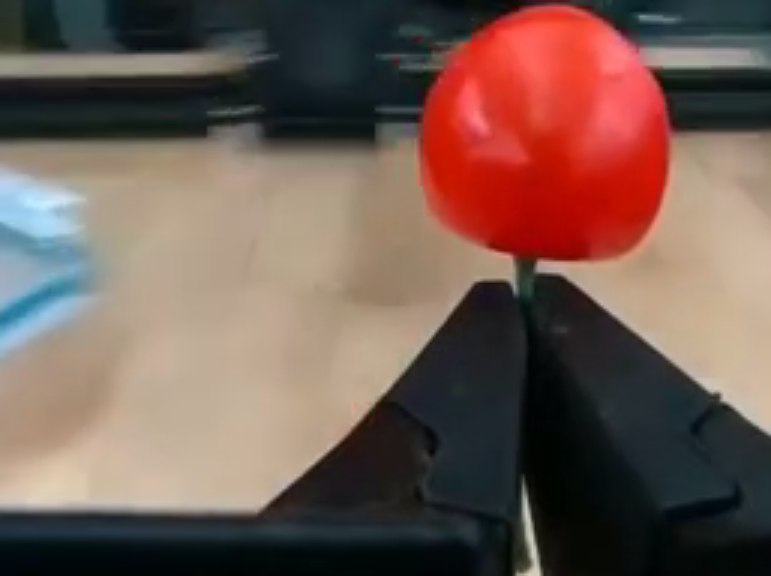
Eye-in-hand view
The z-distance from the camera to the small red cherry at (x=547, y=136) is 9.5cm.
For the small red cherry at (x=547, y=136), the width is 2.7cm.
